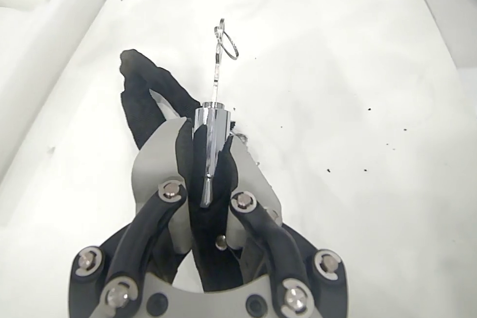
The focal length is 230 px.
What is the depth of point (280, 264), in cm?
6.4
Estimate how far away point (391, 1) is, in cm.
25.4
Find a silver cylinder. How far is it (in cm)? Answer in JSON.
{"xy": [212, 114], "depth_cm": 12.0}
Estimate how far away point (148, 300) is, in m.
0.060
